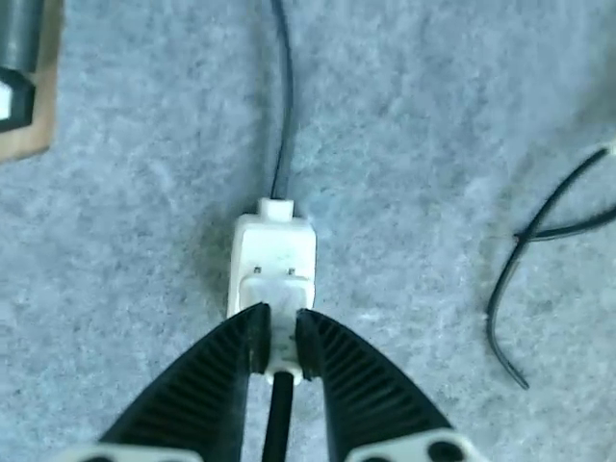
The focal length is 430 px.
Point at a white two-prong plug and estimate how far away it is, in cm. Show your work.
Position in the image: (274, 243)
Edges: (229, 287), (314, 293)
Size in the image = √((314 − 229)² + (293 − 287)²) = 85 px
Physical size ≈ 2.8 cm
Depth = focal length × physical size / size in the image = 430 × 2.8 / 85 = 14.2 cm
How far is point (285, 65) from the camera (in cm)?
15.0
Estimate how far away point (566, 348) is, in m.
0.206
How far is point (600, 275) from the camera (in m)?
0.198
